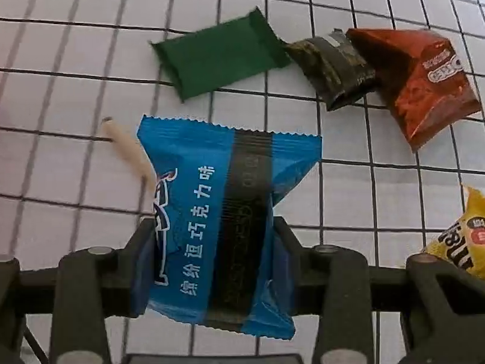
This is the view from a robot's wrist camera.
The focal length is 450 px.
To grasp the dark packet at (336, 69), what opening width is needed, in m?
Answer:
0.040 m
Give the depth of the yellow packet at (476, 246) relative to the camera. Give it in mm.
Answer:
147 mm
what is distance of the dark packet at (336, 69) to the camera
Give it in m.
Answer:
0.291 m
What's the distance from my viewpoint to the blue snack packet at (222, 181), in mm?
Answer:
128 mm
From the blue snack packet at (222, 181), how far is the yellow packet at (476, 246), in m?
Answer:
0.105 m
